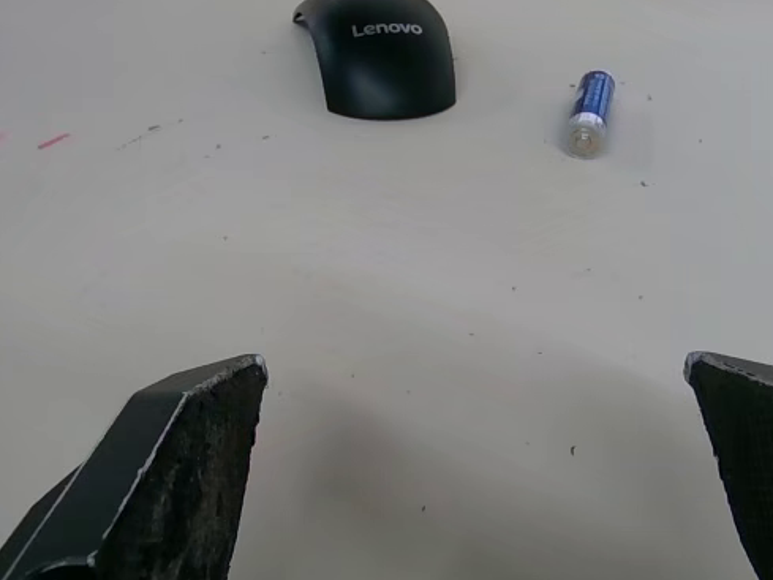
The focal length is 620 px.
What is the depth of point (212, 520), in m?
0.08
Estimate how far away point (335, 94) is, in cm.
22.0
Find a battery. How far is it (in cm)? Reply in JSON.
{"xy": [592, 109], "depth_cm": 20.9}
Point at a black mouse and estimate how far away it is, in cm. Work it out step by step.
Location: (380, 38)
Opposite edges: (321, 73), (445, 25)
Span in pixels = √((445 − 321)² + (73 − 25)²) = 133 px
Real span ≈ 5.0 cm
Depth = focal length × real span / span in pixels = 620 × 5.0 / 133 = 23.3 cm
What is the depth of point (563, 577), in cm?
10.0
